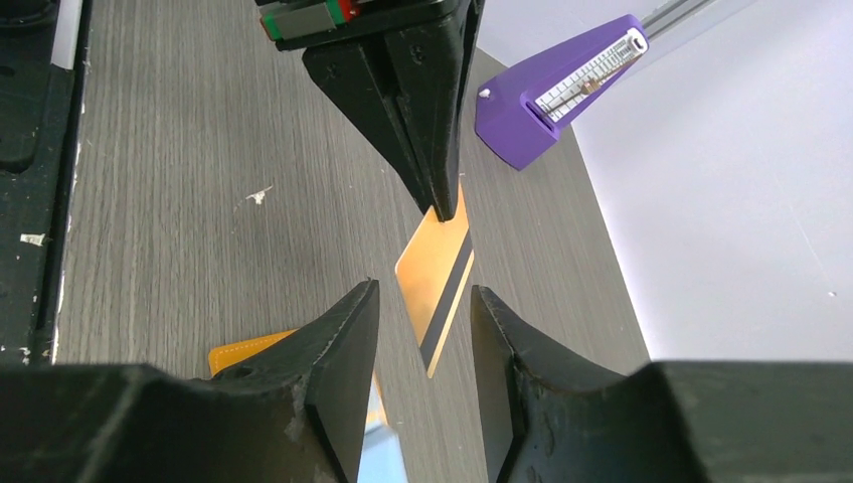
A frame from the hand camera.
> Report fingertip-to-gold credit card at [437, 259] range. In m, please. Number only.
0.030
